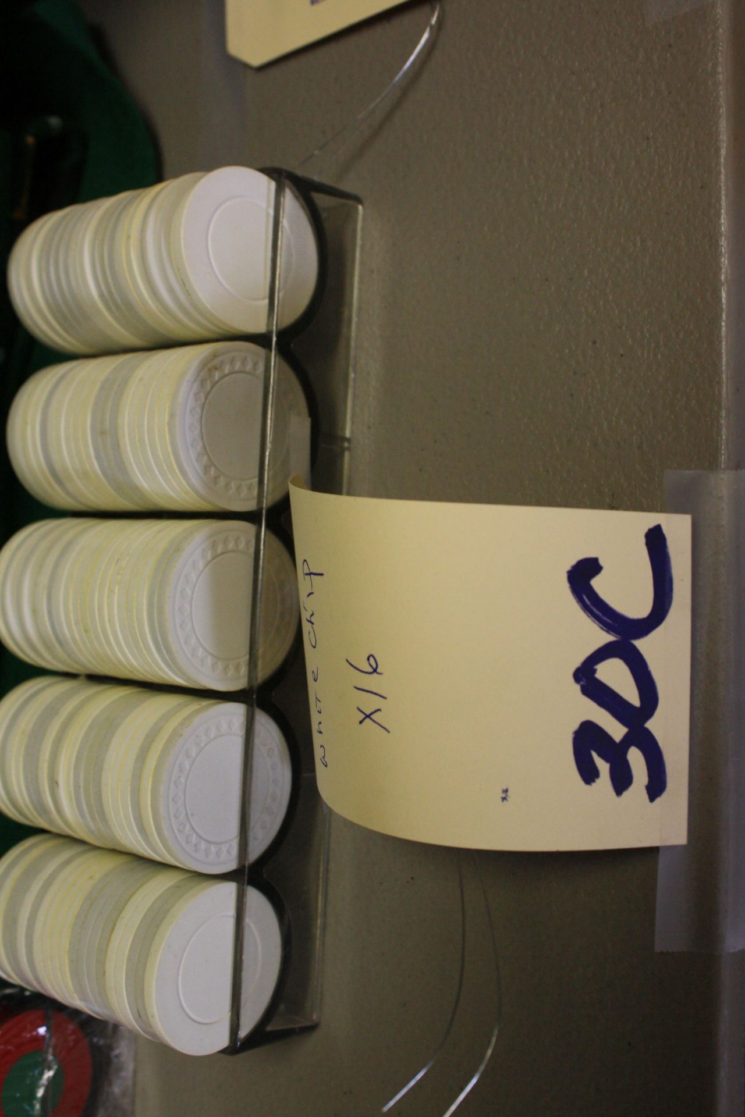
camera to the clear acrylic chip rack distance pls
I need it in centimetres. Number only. 36.1
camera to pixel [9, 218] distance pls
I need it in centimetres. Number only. 46.2
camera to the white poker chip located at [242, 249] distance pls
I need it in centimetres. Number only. 36.1
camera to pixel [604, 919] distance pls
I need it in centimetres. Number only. 31.6
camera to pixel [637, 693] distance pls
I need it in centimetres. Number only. 30.1
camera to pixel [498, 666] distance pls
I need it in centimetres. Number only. 29.8
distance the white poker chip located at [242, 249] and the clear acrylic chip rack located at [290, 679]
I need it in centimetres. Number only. 10.0
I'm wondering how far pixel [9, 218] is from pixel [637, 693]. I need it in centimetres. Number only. 25.9
